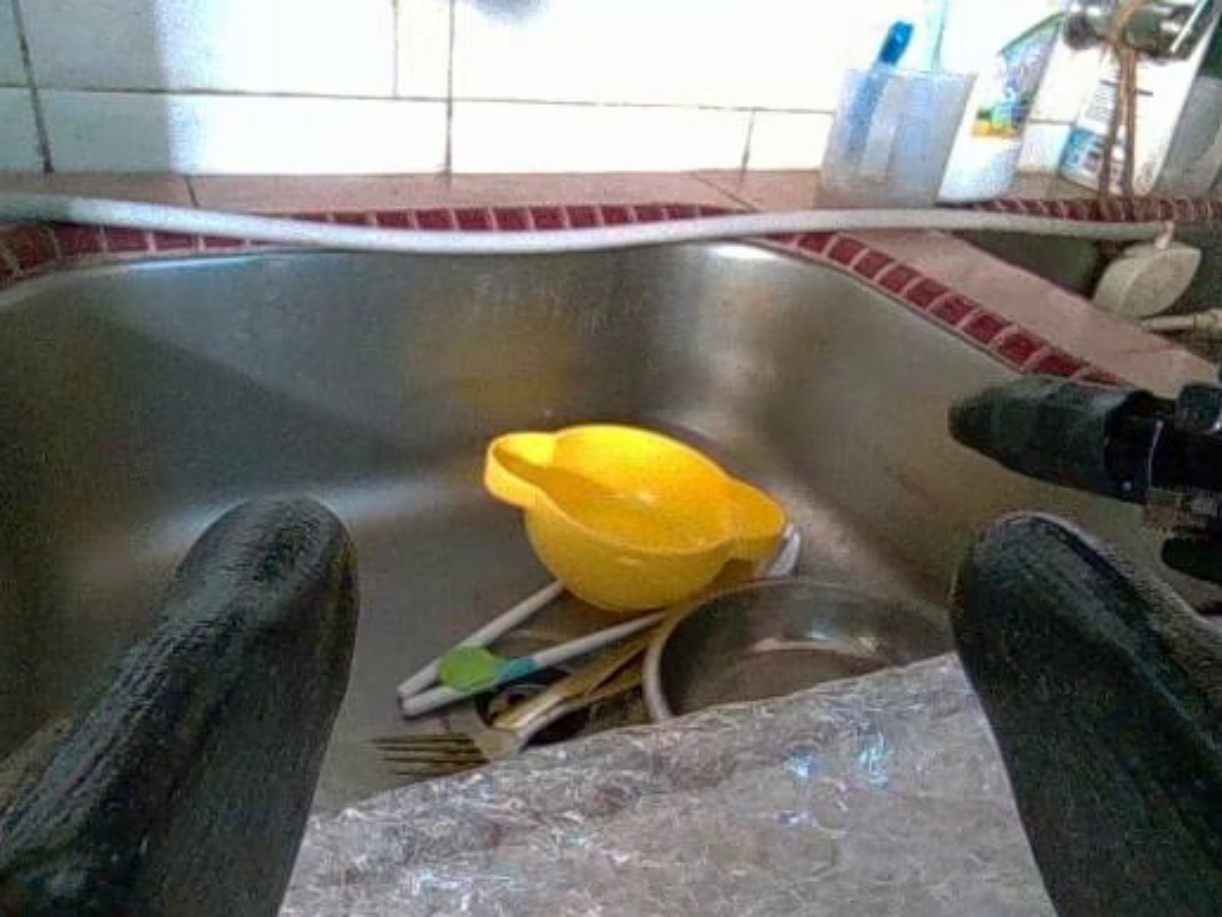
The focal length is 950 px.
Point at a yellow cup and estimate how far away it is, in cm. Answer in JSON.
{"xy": [635, 515], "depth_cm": 46.7}
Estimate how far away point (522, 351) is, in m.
0.474
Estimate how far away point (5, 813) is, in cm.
5.9
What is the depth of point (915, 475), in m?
0.447
